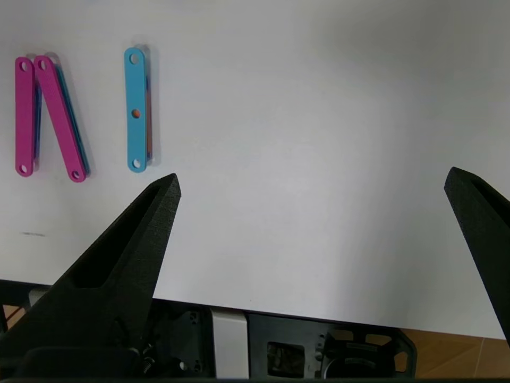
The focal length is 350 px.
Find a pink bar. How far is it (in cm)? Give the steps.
Position in the image: (47, 75)
Edges: (40, 56), (80, 182)
Size in the image = √((80 - 40)² + (182 - 56)²) = 132 px
True size ≈ 12.8 cm
Distance = focal length · true size / size in the image = 350 · 12.8 / 132 = 33.9 cm
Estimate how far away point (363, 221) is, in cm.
34.0
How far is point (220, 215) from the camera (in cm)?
36.8
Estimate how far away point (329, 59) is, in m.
0.299
